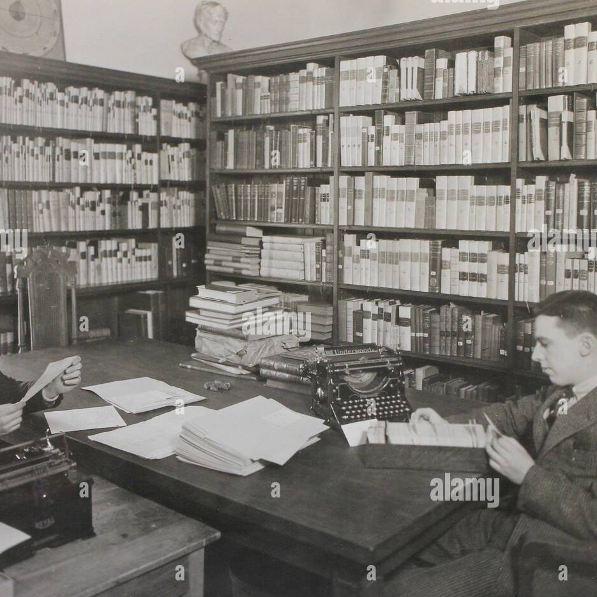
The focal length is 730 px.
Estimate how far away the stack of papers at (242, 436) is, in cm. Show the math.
Endpoints: (179, 459), (314, 417)
Actual span ≈ 36.1 cm
Span in the image = √((314 - 179)² + (459 - 417)²) = 141 px
Distance = focal length × actual span / span in the image = 730 × 36.1 / 141 = 186.9 cm
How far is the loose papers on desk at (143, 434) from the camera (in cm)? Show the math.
Endpoints: (102, 444), (211, 410)
Actual span ≈ 32.0 cm
Span in the image = √((211 - 102)² + (444 - 410)²) = 114 px
Distance = focal length × actual span / span in the image = 730 × 32.0 / 114 = 204.9 cm
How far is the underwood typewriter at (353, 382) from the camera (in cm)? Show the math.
Endpoints: (312, 386), (405, 386)
Actual span ≈ 27.6 cm
Span in the image = 405 - 312 = 93 px
Distance = focal length × actual span / span in the image = 730 × 27.6 / 93 = 216.6 cm
